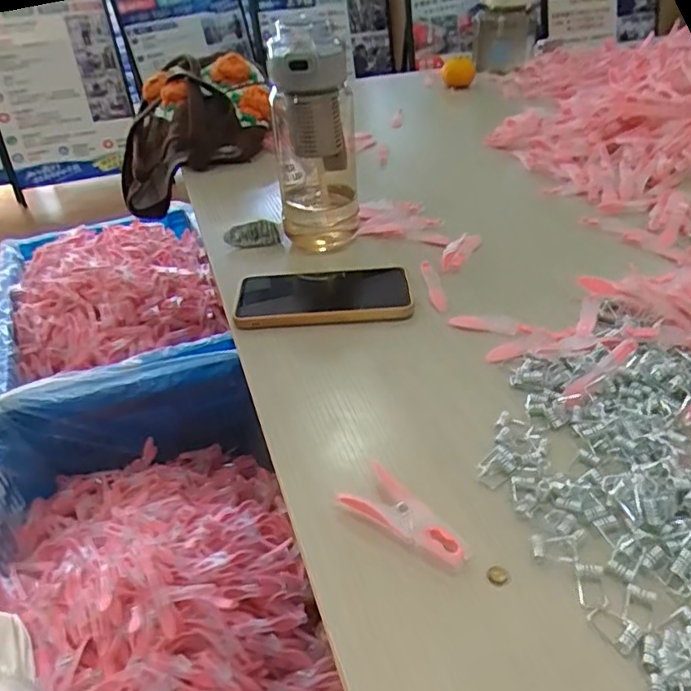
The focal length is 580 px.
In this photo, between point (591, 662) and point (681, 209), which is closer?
point (591, 662)

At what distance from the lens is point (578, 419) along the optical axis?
38.7 centimetres

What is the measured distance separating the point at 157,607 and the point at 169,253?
816 mm

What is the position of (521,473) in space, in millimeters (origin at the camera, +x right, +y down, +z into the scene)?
(108, 78, 354)

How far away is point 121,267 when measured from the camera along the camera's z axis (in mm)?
1167

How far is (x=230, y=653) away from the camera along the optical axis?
65.0 centimetres

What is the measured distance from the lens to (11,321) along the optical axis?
1124mm

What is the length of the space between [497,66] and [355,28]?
4.781 feet

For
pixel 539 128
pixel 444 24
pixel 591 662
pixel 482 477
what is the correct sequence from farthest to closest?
pixel 444 24, pixel 539 128, pixel 482 477, pixel 591 662

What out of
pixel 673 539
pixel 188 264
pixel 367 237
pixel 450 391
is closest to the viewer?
pixel 673 539

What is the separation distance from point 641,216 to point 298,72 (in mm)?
384

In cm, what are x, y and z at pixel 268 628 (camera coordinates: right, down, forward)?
(-9.0, 33.0, 67.6)

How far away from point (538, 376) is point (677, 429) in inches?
3.71

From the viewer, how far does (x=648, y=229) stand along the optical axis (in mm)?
590

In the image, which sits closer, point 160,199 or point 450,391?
point 450,391

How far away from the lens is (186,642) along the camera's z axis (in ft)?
2.140

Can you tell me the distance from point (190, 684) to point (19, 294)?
3.051 feet

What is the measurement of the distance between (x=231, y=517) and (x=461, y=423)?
1.346 feet

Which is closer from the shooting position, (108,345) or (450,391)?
(450,391)

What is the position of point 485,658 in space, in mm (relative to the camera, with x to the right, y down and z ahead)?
(67, 151, 279)

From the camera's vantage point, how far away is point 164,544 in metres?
0.744

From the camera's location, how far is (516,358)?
0.444 m

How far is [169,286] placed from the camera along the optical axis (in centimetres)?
121.6
